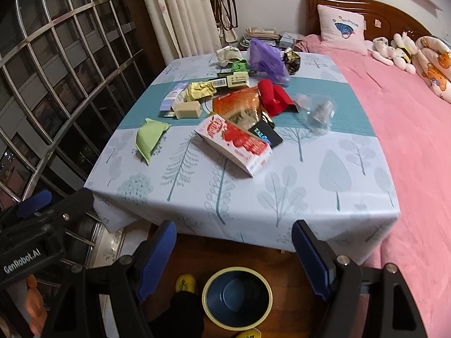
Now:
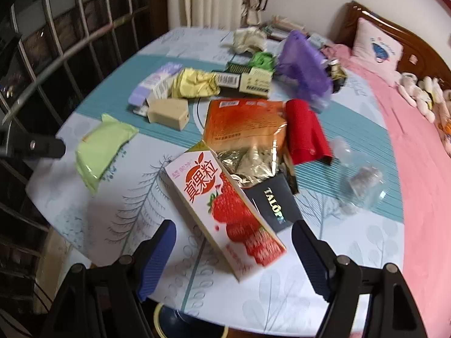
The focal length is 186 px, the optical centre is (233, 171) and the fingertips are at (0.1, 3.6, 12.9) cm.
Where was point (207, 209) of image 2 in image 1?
[221, 138]
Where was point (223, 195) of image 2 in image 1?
[228, 129]
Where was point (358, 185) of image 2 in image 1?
[317, 114]
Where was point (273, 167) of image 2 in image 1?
[257, 117]
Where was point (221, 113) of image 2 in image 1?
[220, 102]
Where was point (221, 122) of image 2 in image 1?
[221, 106]
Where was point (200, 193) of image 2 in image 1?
[216, 132]
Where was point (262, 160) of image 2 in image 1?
[249, 116]
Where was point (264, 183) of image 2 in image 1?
[253, 127]
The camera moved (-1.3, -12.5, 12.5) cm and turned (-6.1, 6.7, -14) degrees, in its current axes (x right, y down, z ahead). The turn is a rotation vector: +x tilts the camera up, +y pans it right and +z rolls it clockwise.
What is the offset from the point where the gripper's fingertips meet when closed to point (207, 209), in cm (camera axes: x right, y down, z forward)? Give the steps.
In image 1: (221, 138)
Lens distortion: small
Corrected for the turn = (221, 138) rotated by (6.1, -6.7, 14) degrees = (210, 112)
Disparity in y = 112 - 209 = -97 px
Pixels from centre = 112 - 171 = -59 px
Depth = (focal length · move down - pixels from centre · move ahead) / disparity = (186 · (-12.5) - (-59) · 12.5) / (-97) = (-2325 - (-737.5)) / (-97) = -1587.5 / (-97) = 16.4 cm
Right of the camera = (x - centre x) · depth / focal length = (207 - 233) · 16.4 / 186 = -2.3 cm
Down from the camera = (y - centre y) · depth / focal length = (209 - 171) · 16.4 / 186 = 3.4 cm
From the fingertips = (right, down, depth) - fingertips = (-2.3, 3.4, 16.4) - (0.1, 3.6, 12.9) = (-2.4, -0.2, 3.5) cm
Between the fingers? no
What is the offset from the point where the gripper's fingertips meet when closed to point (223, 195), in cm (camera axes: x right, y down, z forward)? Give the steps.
In image 1: (228, 129)
Lens distortion: small
Corrected for the turn = (228, 129) rotated by (6.1, -6.7, 14) degrees = (219, 105)
Disparity in y = 105 - 195 = -90 px
Pixels from centre = 105 - 171 = -66 px
Depth = (focal length · move down - pixels from centre · move ahead) / disparity = (186 · (-12.5) - (-66) · 12.5) / (-90) = (-2325 - (-825)) / (-90) = -1500 / (-90) = 16.7 cm
Right of the camera = (x - centre x) · depth / focal length = (223 - 233) · 16.7 / 186 = -0.9 cm
Down from the camera = (y - centre y) · depth / focal length = (195 - 171) · 16.7 / 186 = 2.2 cm
From the fingertips = (right, down, depth) - fingertips = (-0.9, 2.2, 16.7) - (0.1, 3.6, 12.9) = (-1.0, -1.4, 3.8) cm
Between the fingers? no
